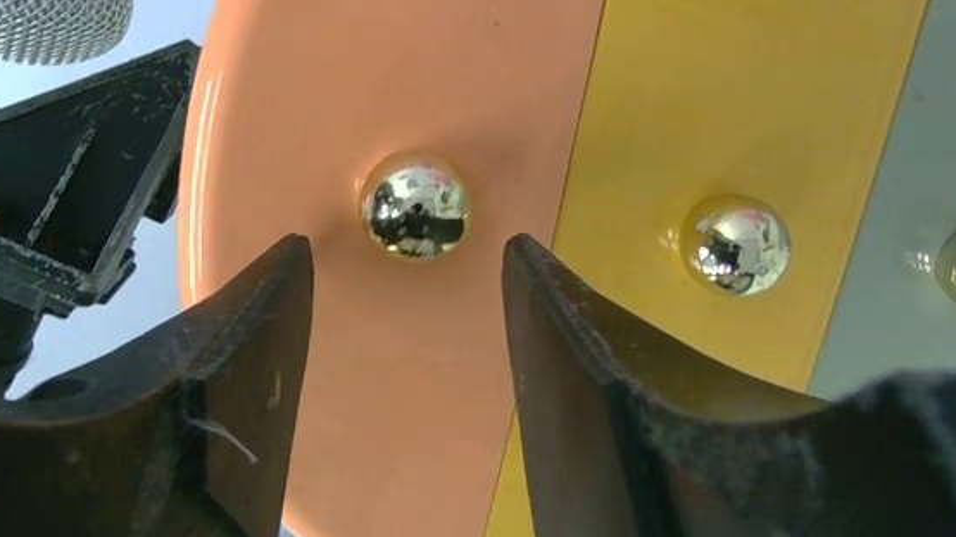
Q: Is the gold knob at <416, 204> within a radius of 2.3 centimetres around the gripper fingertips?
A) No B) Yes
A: B)
